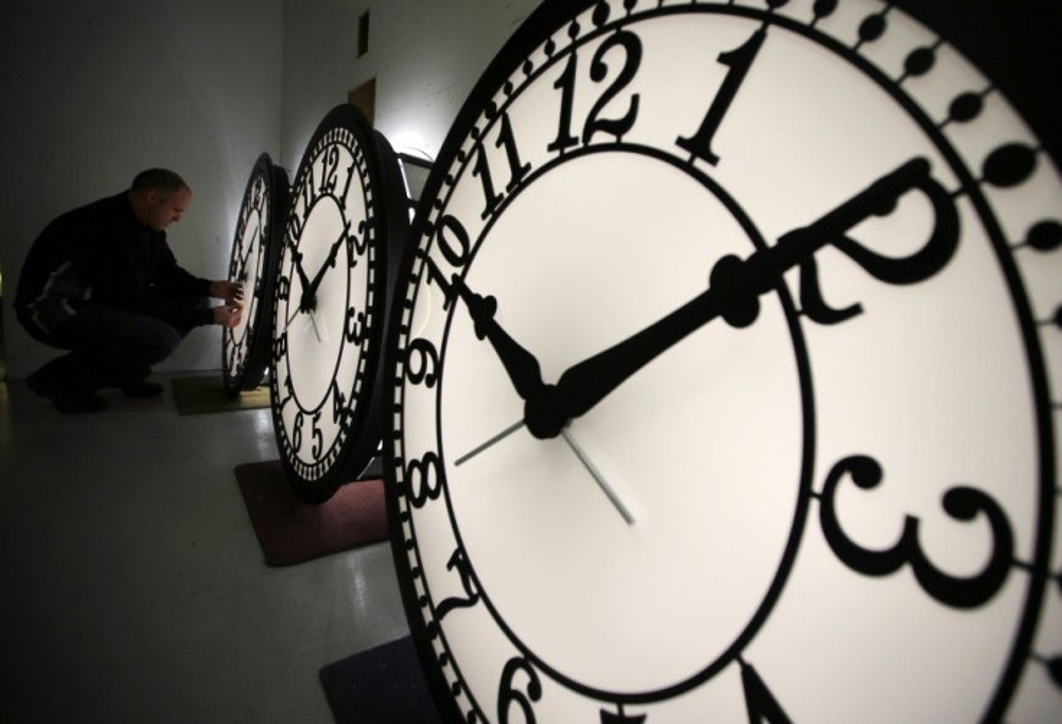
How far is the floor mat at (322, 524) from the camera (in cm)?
114.8
